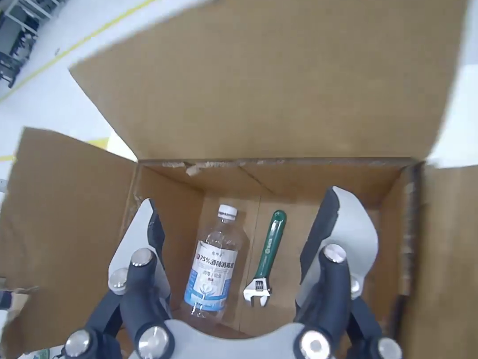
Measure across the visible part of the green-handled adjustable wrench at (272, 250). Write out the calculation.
True size ≈ 14.9 cm
Edge pixels: (252, 305), (286, 216)
Size in the image = sqrt((286 - 252)^2 + (305 - 216)^2) = 95 px
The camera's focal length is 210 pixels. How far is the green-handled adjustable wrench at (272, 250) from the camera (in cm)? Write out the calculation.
Distance = focal length * true size / size in the image = 210 * 14.9 / 95 = 32.9 cm
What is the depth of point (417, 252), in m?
0.131
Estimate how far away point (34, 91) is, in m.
2.685
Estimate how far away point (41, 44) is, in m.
2.995
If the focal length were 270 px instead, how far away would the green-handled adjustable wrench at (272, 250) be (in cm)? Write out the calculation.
Distance = focal length * true size / size in the image = 270 * 14.9 / 95 = 42.3 cm
